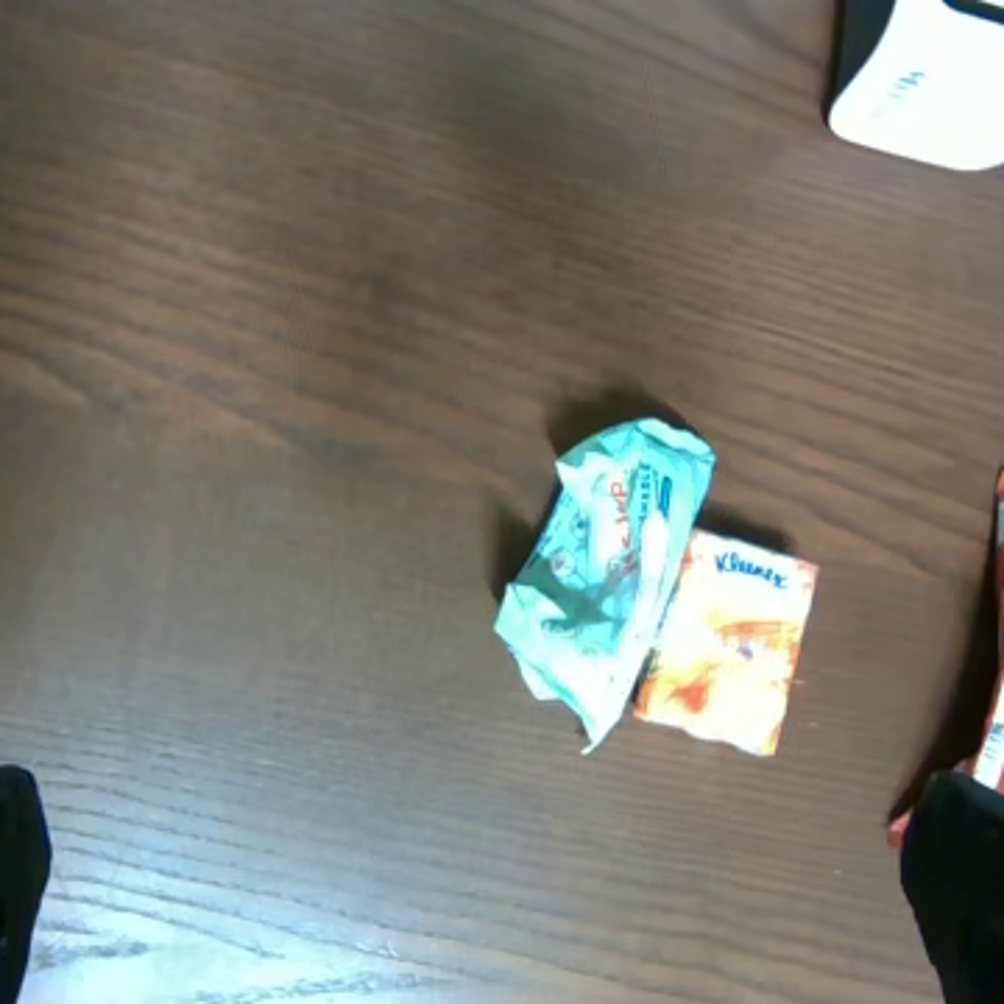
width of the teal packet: 1.9 inches
